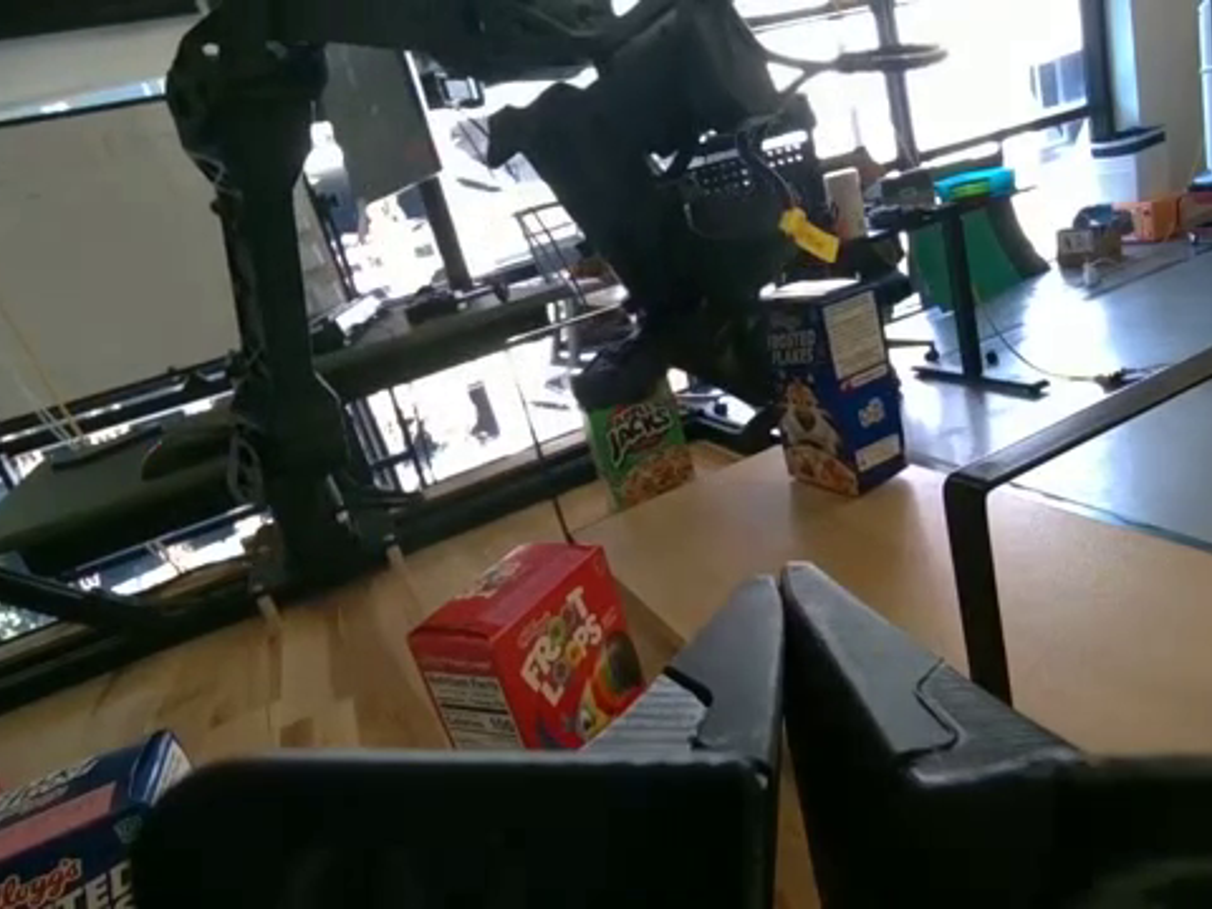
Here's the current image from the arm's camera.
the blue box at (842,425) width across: 7.3 centimetres
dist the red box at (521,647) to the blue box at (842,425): 25.0 centimetres
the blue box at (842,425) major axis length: 12.6 centimetres
